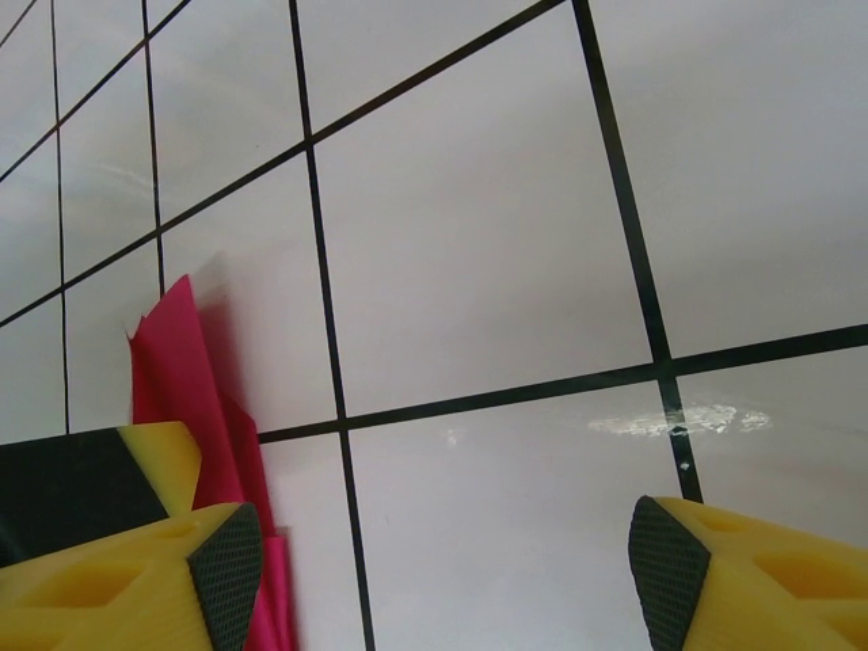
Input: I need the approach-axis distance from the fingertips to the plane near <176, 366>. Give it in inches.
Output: 4.6 in
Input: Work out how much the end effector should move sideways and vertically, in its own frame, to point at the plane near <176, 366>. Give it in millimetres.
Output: 105 mm to the left and 35 mm down
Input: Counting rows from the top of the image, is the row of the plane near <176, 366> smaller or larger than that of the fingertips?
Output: smaller
